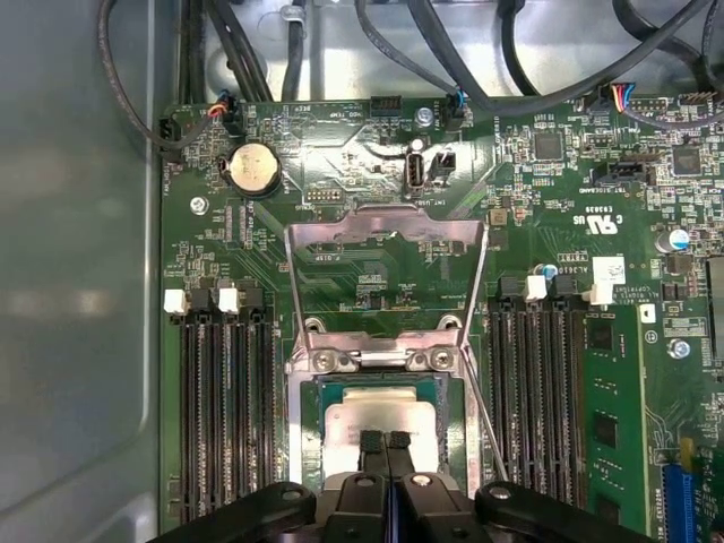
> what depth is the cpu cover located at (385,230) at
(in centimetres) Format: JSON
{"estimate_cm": 17.7}
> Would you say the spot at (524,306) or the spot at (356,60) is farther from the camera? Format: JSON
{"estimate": "spot at (356,60)"}
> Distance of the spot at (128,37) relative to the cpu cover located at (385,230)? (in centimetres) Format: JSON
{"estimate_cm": 12.1}
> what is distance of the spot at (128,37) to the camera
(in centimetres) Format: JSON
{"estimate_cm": 16.7}
